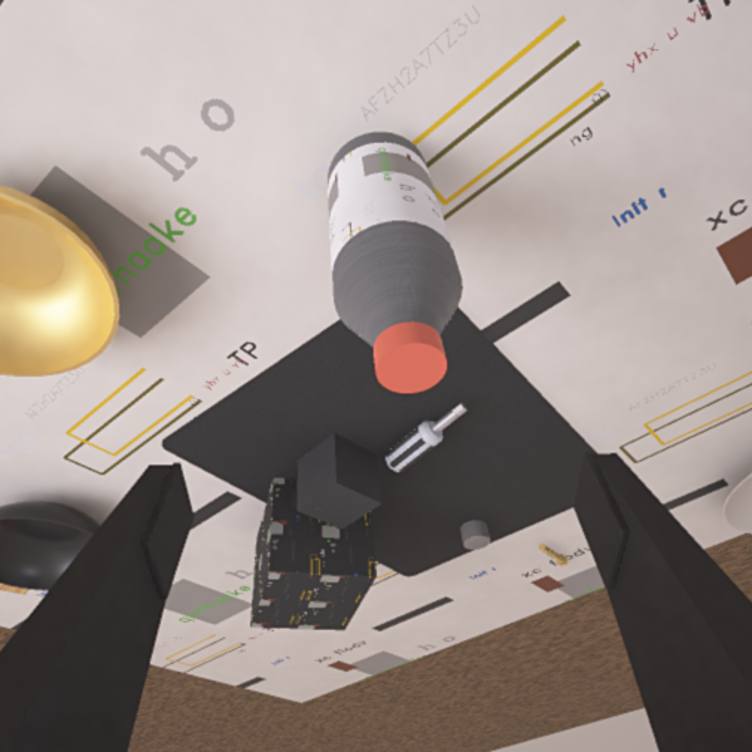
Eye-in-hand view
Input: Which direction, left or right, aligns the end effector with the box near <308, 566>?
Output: Left.
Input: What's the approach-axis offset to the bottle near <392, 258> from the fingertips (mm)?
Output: 150 mm.
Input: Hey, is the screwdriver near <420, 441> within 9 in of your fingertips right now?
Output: No.
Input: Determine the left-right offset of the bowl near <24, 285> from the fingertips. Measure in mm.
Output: Left by 233 mm.
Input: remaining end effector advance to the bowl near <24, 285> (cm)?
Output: 26.8 cm.
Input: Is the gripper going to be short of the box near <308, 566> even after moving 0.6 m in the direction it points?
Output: No.
